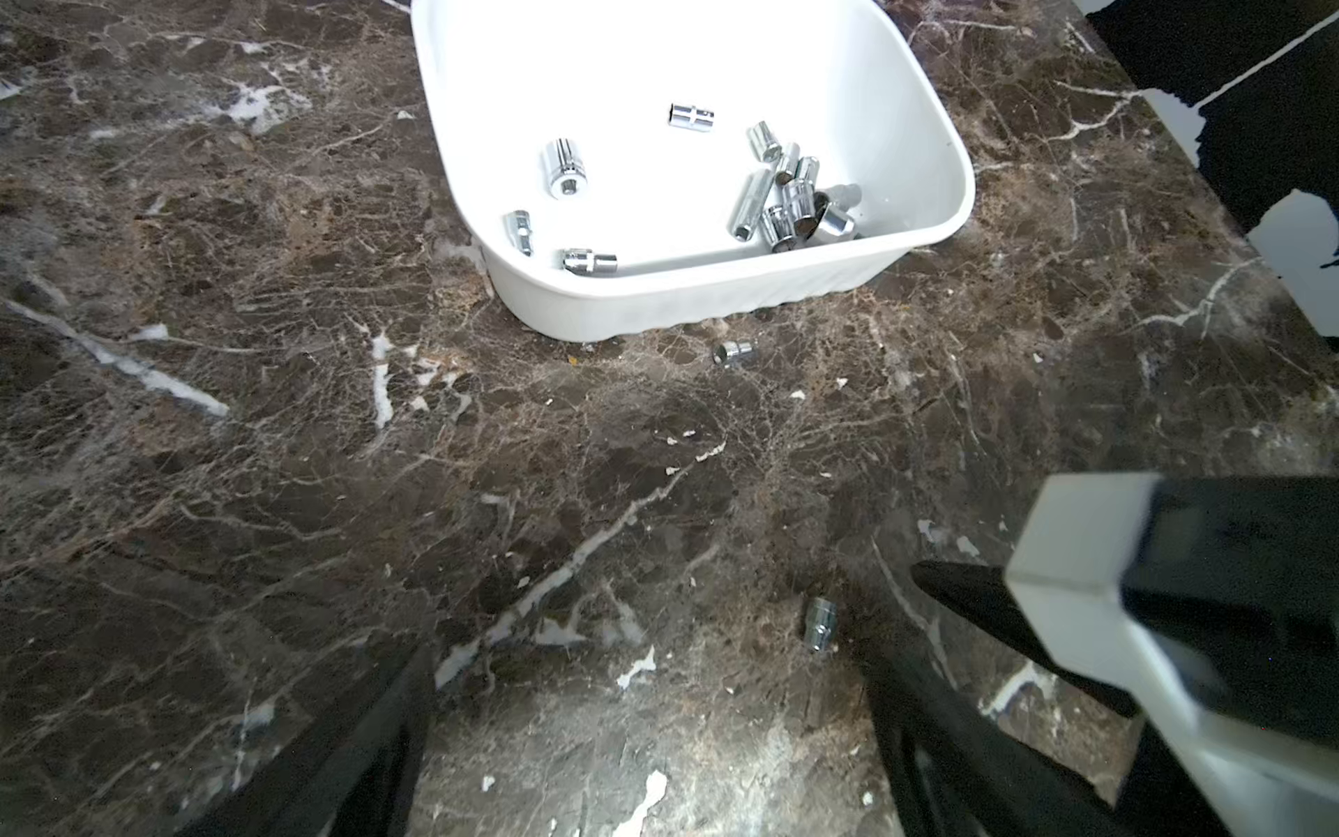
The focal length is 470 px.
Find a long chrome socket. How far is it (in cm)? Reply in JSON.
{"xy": [583, 257], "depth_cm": 22.5}
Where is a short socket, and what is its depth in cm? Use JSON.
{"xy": [565, 161], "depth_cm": 24.7}
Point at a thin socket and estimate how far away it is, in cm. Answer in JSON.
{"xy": [760, 184], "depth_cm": 26.7}
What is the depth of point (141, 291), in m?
0.18
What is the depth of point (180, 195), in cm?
19.9
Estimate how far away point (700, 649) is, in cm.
19.1
